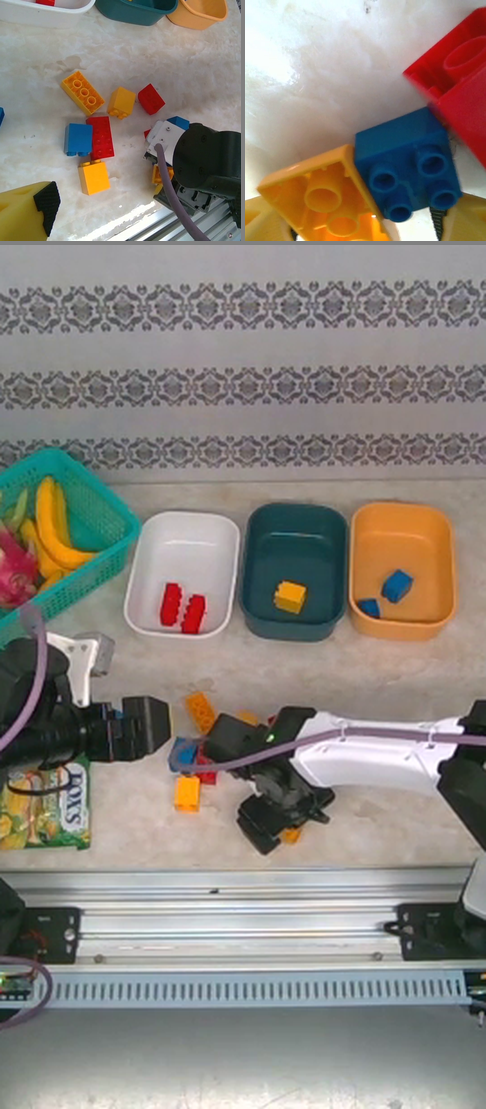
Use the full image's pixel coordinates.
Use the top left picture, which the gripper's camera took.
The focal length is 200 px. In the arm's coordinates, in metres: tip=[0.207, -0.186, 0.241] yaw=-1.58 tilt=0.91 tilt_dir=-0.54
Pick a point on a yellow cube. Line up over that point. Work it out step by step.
Yellow cube: pixel (93, 177)
Spot straight below the gripper: (56, 183)
Offset right in the image ≈ 0.040 m
Offset up in the image ≈ 0.008 m
Image right, in the arm's axes = (cos(yaw), sin(yaw)) = (cos(-1.58), sin(-1.58)) = (-0.009, -1.000)
Image up, in the arm's axes = (-sin(yaw), cos(yaw)) = (1.000, -0.009)
Move = offset right · image right + offset up · image up = 0.040 · (-0.009, -1.000) + 0.008 · (1.000, -0.009) = (0.008, -0.040) m
Target = tip + move = (0.207, -0.186) + (0.008, -0.040) = (0.215, -0.226) m
Length of the move = √(0.008² + (-0.040)²) = 0.041 m
Lined up to begin with (within 0.02 m)? 0.041 ≥ 0.02, so no
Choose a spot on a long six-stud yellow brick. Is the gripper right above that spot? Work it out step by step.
Long six-stud yellow brick: pixel (83, 92)
Spot straight below the gripper: (56, 183)
Offset right in the image ≈ 0.018 m
Offset up in the image ≈ 0.133 m
Image right, in the arm's axes = (cos(yaw), sin(yaw)) = (cos(-1.58), sin(-1.58)) = (-0.009, -1.000)
Image up, in the arm's axes = (-sin(yaw), cos(yaw)) = (1.000, -0.009)
Move = offset right · image right + offset up · image up = 0.018 · (-0.009, -1.000) + 0.133 · (1.000, -0.009) = (0.133, -0.019) m
Target = tip + move = (0.207, -0.186) + (0.133, -0.019) = (0.340, -0.205) m
Length of the move = √(0.133² + (-0.019)²) = 0.134 m
Lined up (within 0.02 m)? 0.134 ≥ 0.02, so no
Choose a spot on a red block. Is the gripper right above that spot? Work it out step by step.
Red block: pixel (101, 136)
Spot straight below the gripper: (56, 183)
Offset right in the image ≈ 0.051 m
Offset up in the image ≈ 0.067 m
Image right, in the arm's axes = (cos(yaw), sin(yaw)) = (cos(-1.58), sin(-1.58)) = (-0.009, -1.000)
Image up, in the arm's axes = (-sin(yaw), cos(yaw)) = (1.000, -0.009)
Move = offset right · image right + offset up · image up = 0.051 · (-0.009, -1.000) + 0.067 · (1.000, -0.009) = (0.067, -0.052) m
Target = tip + move = (0.207, -0.186) + (0.067, -0.052) = (0.274, -0.238) m
Length of the move = √(0.067² + (-0.052)²) = 0.085 m
Lined up (within 0.02 m)? 0.085 ≥ 0.02, so no
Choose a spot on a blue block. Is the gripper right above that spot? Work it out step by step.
Blue block: pixel (78, 139)
Spot straight below the gripper: (56, 183)
Offset right in the image ≈ 0.014 m
Offset up in the image ≈ 0.058 m
Image right, in the arm's axes = (cos(yaw), sin(yaw)) = (cos(-1.58), sin(-1.58)) = (-0.009, -1.000)
Image up, in the arm's axes = (-sin(yaw), cos(yaw)) = (1.000, -0.009)
Move = offset right · image right + offset up · image up = 0.014 · (-0.009, -1.000) + 0.058 · (1.000, -0.009) = (0.058, -0.015) m
Target = tip + move = (0.207, -0.186) + (0.058, -0.015) = (0.265, -0.201) m
Length of the move = √(0.058² + (-0.015)²) = 0.060 m
Lined up (within 0.02 m)? 0.060 ≥ 0.02, so no
